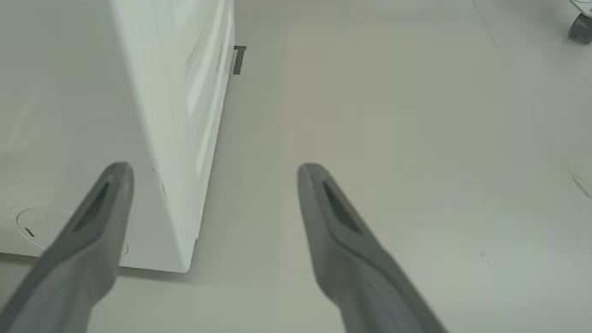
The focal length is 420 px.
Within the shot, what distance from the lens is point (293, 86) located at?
0.673 metres

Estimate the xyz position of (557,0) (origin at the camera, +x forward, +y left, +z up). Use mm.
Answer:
(915, -506, 328)

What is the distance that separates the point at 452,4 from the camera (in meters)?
0.875

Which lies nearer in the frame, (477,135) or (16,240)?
(16,240)

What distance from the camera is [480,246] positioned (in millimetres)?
523

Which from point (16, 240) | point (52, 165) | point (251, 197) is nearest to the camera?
point (52, 165)

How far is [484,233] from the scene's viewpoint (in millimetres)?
535

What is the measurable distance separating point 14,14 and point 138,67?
0.072m

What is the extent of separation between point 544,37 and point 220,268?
71.2 cm

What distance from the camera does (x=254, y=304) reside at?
1.438ft

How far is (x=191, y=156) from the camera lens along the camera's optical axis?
0.392 meters

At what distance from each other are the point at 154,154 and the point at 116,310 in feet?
0.732

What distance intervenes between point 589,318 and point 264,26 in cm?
61.1

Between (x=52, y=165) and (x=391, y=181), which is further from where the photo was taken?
(x=391, y=181)

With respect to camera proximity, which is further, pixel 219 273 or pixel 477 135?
pixel 477 135

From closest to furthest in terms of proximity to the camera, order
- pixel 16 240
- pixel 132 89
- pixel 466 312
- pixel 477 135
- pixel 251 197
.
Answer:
1. pixel 132 89
2. pixel 16 240
3. pixel 466 312
4. pixel 251 197
5. pixel 477 135

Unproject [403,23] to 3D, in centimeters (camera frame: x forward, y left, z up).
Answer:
(81.8, -19.4, 26.6)

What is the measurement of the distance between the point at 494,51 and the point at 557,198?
0.306 meters

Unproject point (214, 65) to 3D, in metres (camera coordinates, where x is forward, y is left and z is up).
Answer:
(0.489, 0.097, 0.121)

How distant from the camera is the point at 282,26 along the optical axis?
0.784 m

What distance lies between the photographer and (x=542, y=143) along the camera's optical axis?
641 millimetres

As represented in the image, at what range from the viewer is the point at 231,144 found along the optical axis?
0.578 m

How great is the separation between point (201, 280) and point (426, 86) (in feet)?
1.522
